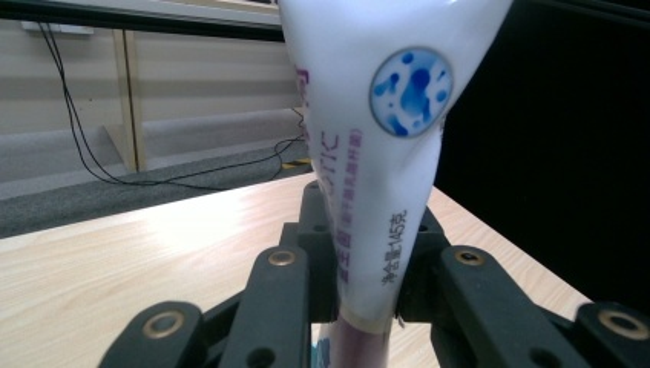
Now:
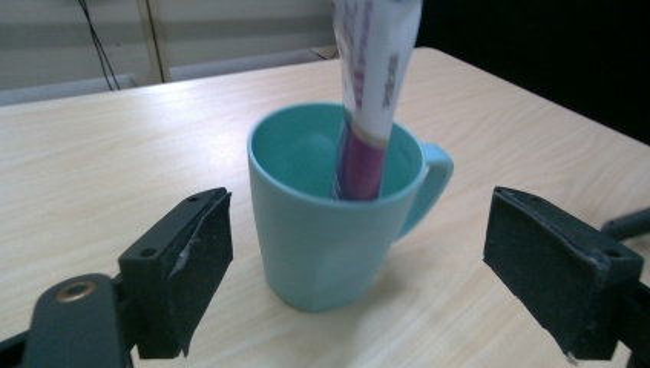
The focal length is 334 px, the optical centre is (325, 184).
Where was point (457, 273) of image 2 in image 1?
out of view
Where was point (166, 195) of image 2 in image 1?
out of view
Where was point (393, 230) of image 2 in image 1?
out of view
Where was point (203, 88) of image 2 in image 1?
[173, 216]
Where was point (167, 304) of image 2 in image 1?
on the gripper
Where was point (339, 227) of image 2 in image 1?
out of view
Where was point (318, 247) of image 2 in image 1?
out of view
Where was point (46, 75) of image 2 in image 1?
[7, 126]
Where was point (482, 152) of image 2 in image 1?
hidden
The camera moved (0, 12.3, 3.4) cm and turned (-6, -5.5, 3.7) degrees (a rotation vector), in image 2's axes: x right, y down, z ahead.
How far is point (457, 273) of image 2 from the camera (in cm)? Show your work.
Same point in image 1: out of view, so can't triangulate
Depth by eye ~ 23.8 cm
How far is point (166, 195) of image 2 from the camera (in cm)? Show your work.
Same point in image 1: out of view, so can't triangulate
Depth by eye ~ 26.2 cm
